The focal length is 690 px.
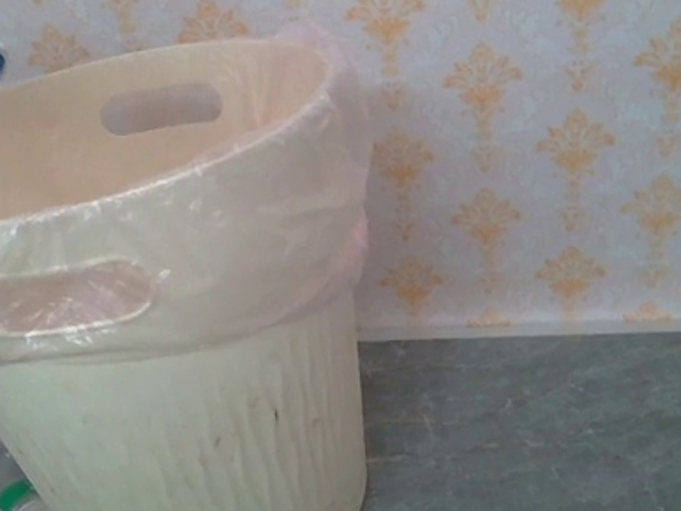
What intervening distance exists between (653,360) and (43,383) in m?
0.480

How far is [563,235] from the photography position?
623 mm

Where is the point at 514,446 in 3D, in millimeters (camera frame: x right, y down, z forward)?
(129, 143, 516)

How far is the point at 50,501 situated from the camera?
387 mm

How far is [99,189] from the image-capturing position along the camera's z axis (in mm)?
504

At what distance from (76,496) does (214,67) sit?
28.9cm

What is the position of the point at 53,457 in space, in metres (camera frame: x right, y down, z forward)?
(-0.149, 0.104, 0.342)

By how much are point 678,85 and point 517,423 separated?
28.7 centimetres

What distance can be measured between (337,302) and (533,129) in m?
0.289

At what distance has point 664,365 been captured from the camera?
0.570m

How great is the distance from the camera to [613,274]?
0.635m

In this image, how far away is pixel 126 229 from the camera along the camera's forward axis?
0.266 meters

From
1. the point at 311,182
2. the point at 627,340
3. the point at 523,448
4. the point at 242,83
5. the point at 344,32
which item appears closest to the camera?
the point at 311,182

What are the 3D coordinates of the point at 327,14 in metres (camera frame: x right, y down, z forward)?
(-0.011, -0.189, 0.554)

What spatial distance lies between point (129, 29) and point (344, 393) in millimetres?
366

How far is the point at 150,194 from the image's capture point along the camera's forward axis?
26.5cm

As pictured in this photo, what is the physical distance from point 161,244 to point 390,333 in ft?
1.358

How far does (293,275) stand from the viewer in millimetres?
319

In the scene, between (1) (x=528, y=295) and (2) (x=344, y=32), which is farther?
(1) (x=528, y=295)

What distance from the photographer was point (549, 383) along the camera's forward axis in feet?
1.872

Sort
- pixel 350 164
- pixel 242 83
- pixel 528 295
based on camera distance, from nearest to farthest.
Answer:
pixel 350 164
pixel 242 83
pixel 528 295

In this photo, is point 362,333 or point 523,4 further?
point 362,333
